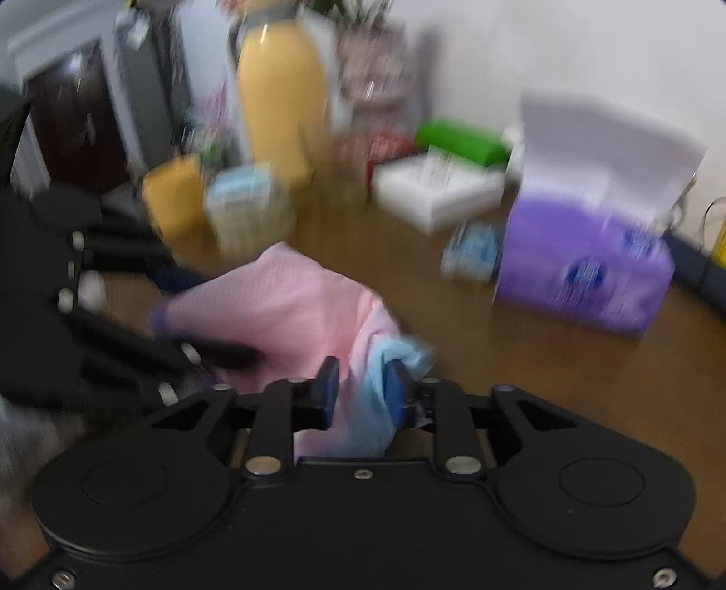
Q1. Where in the image do you see a white wall, and how far from the camera (in meters)?
A1. [567, 49], 0.328 m

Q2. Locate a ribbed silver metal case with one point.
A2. I don't see any ribbed silver metal case in this image.

Q3. Check whether the camera can see a yellow vase.
A3. yes

Q4. camera to point [470, 501] distance pls
Reply in plain English.
A4. Maybe 0.045 m.

Q5. Could you estimate how far point [286, 157] is from the camera? Reply in plain English.
A5. That's 0.512 m.

